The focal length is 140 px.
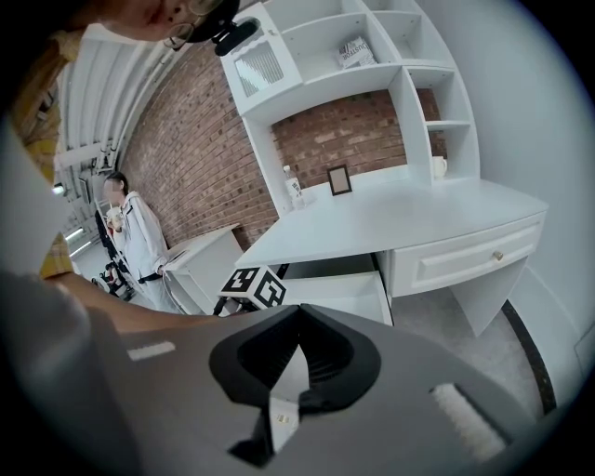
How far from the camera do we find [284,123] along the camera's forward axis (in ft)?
2.315

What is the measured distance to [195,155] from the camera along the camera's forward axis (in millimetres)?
936

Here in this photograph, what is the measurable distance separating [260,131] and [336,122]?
41.8cm

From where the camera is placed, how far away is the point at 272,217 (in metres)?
1.042

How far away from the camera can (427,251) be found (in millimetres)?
224

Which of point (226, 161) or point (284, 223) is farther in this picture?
point (226, 161)

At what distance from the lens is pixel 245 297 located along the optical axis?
16.7cm

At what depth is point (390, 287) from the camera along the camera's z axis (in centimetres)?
29.6

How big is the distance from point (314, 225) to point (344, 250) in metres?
0.187

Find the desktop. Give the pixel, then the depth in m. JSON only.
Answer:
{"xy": [418, 218], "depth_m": 0.276}

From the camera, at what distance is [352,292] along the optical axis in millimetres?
375

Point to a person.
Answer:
(140, 243)

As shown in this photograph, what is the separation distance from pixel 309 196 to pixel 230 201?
67.5 cm

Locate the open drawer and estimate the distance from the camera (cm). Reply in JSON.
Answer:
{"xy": [339, 289], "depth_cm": 38.4}

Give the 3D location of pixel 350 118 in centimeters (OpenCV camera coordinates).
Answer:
(28.2, -64.6, 61.9)

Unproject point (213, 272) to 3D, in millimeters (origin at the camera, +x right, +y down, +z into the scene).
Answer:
(-570, 251, 831)

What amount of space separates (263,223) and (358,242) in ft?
2.984

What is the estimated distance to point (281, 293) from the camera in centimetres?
21.0

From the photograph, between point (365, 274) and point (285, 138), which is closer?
point (365, 274)

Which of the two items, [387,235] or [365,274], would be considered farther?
[365,274]
